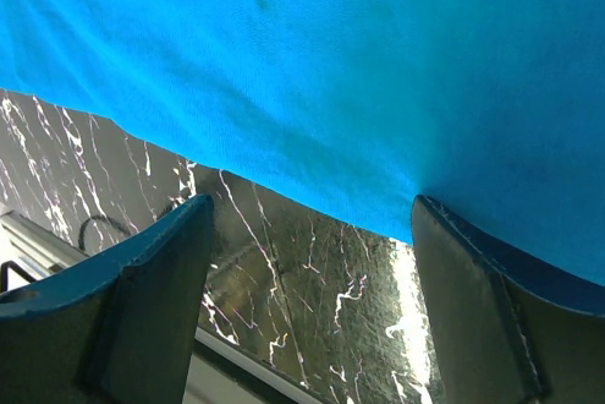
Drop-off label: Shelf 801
1. What is the depth gap between the gripper fingertips and the blue cloth @ [324, 17], along the approach direction only in cm? Round it.
5
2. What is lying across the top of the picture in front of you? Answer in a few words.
A piece of blue fabric
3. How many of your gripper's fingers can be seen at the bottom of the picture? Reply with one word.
Two
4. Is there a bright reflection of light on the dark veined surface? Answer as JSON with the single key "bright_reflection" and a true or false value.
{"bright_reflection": true}
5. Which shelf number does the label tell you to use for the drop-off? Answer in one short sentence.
The label says to use shelf 801.
